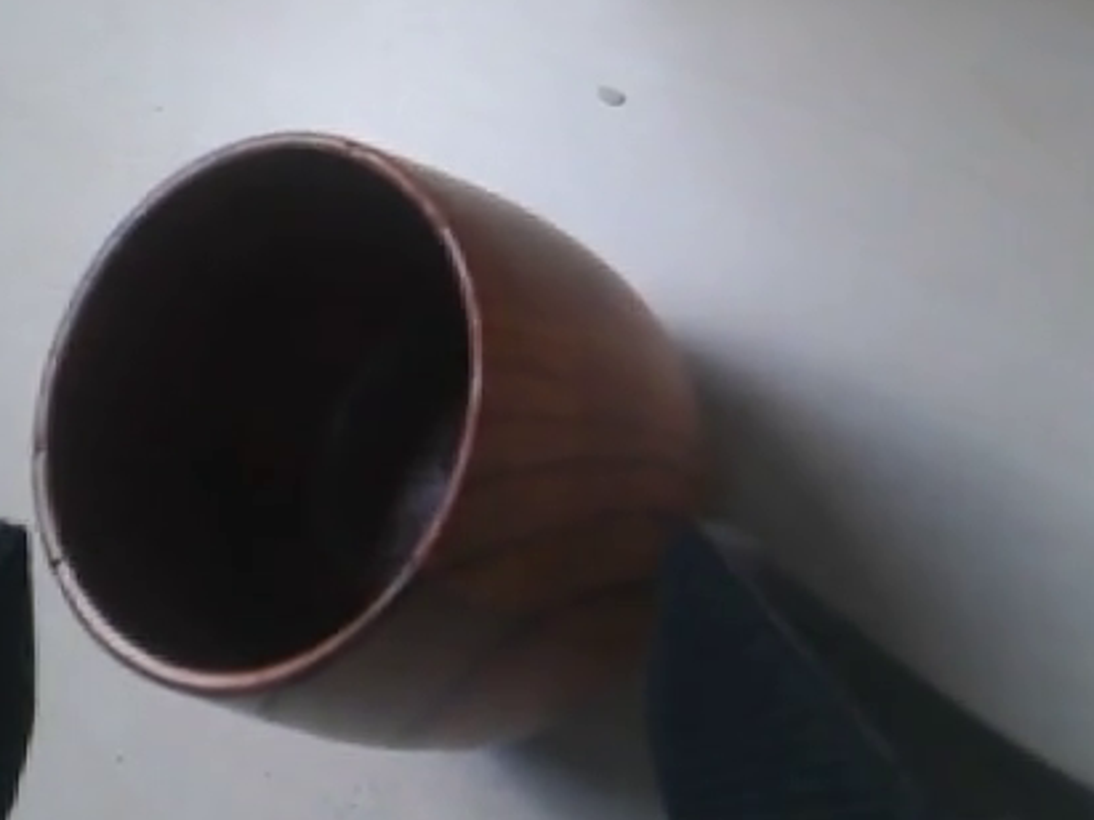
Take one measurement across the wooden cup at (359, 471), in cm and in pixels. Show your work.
Physical size ≈ 6.5 cm
Edges: (273, 719), (460, 181)
Size in pixels = √((460 − 273)² + (719 − 181)²) = 570 px
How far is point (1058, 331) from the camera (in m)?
0.179
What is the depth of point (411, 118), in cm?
25.3
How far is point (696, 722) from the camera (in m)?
0.107
